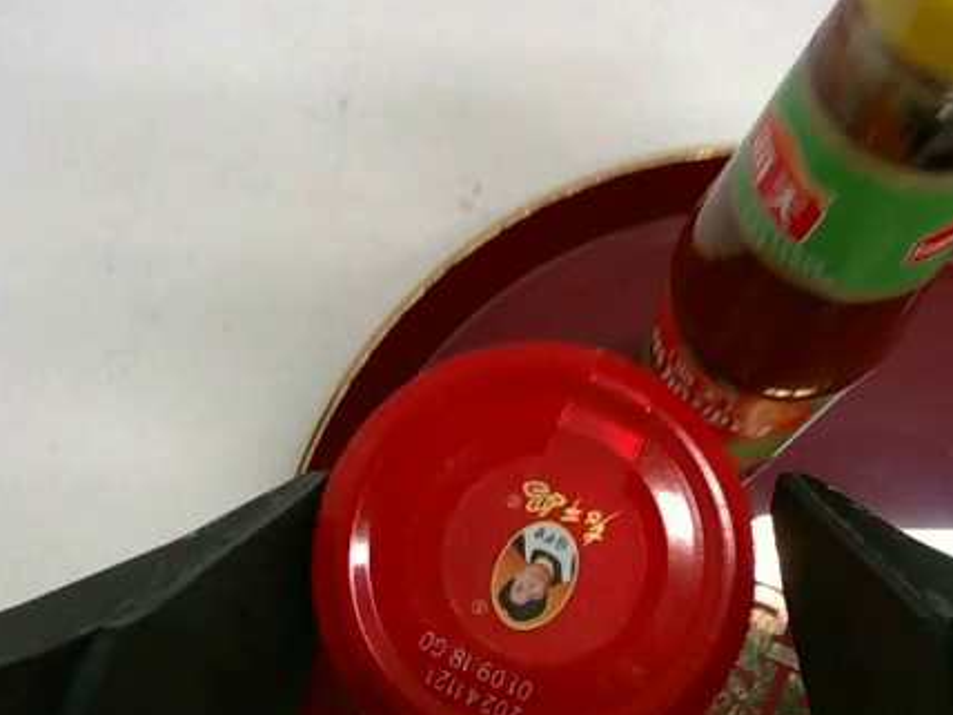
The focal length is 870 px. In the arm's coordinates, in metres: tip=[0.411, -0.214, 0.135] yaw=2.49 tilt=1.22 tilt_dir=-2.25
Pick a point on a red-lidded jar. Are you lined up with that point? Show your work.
Red-lidded jar: at (531, 598)
Where the gripper would land if lowered vertically: (552, 494)
Gap right in the image ≈ -0.004 m
Gap up in the image ≈ -0.019 m
Image right, in the arm's axes = (cos(yaw), sin(yaw)) = (cos(2.49), sin(2.49)) = (-0.795, 0.606)
Image up, in the arm's axes = (-sin(yaw), cos(yaw)) = (-0.606, -0.795)
Move = gap right × image right + gap up × image up = -0.004 × (-0.795, 0.606) + (-0.019) × (-0.606, -0.795) = (0.015, 0.013) m
Goal = tip + move = (0.411, -0.214) + (0.015, 0.013) = (0.426, -0.201) m
Length of the move = √(0.015² + 0.013²) = 0.01985 m
Lined up (within 0.02 m)? 0.01985 < 0.02, so yes
